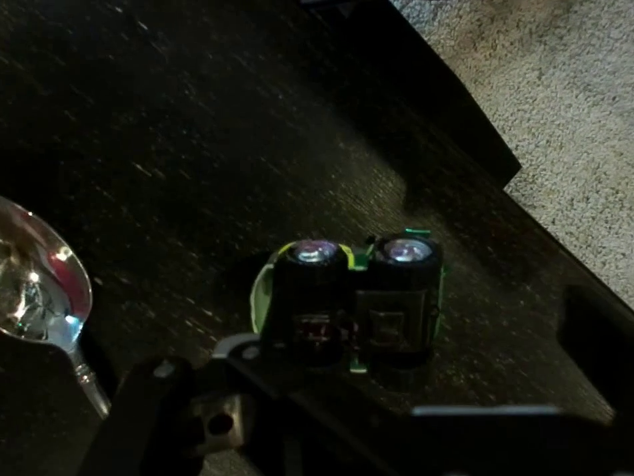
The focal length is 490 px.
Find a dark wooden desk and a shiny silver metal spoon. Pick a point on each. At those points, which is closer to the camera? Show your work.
Dark wooden desk: at (143, 134), depth ≈ 22.4 cm
Shiny silver metal spoon: at (17, 268), depth ≈ 19.7 cm
Depths: 19.7 < 22.4
Closer to the camera: shiny silver metal spoon
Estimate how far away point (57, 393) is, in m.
0.216
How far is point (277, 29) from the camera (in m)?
0.238
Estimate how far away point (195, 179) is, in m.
0.230
